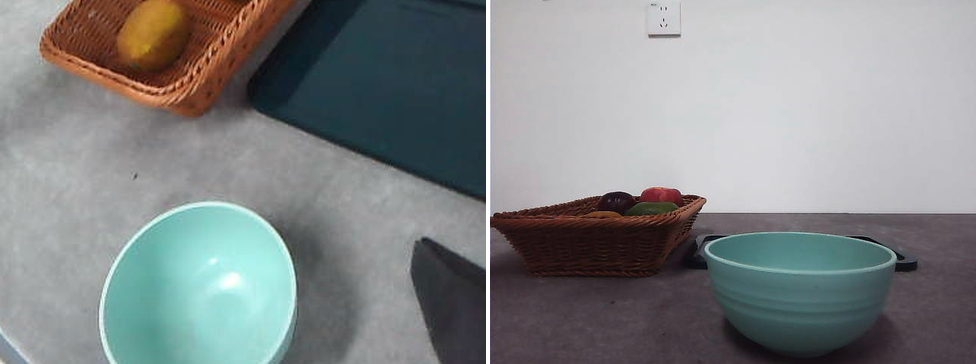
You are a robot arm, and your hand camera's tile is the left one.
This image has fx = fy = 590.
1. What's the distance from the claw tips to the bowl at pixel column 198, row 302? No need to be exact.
28 centimeters
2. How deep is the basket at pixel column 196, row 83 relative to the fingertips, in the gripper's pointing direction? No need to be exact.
32 centimeters
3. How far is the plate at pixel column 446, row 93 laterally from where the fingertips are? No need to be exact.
18 centimeters right
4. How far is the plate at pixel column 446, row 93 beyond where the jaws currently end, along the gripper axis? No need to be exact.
30 centimeters
